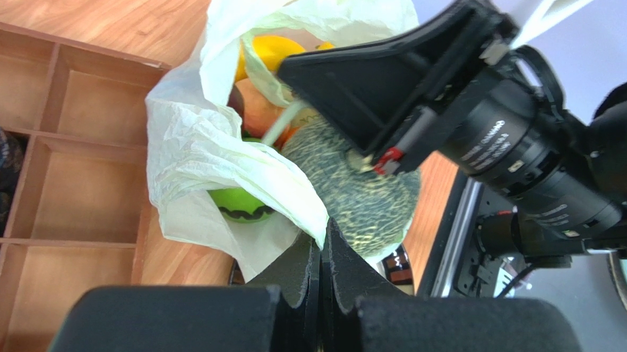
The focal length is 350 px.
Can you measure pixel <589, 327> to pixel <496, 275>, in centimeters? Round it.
Looks like 25 cm.

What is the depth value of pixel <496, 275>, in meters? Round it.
0.50 m, roughly.

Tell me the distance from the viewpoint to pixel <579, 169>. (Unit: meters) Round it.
About 0.17 m.

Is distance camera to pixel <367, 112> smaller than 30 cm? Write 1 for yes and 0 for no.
1

